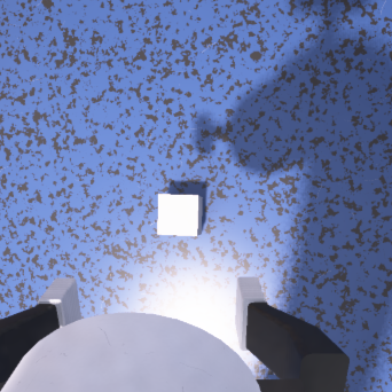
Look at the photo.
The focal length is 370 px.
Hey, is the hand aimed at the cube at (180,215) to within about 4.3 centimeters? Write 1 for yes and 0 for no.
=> 1
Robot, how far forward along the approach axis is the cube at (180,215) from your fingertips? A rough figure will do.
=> 21 centimeters
